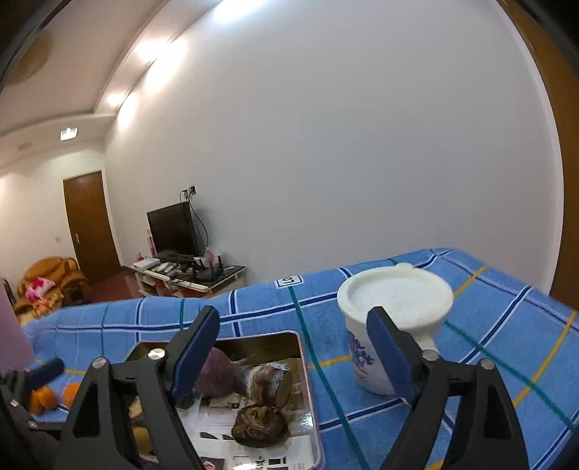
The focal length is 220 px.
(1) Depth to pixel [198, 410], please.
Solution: 16.4 centimetres
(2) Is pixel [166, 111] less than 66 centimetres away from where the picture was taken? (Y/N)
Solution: N
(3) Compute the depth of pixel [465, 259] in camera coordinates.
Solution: 25.6 centimetres
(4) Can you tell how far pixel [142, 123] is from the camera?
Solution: 185.2 centimetres
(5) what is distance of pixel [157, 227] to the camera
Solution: 184.9 centimetres
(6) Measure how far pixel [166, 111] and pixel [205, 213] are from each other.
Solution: 116.8 centimetres
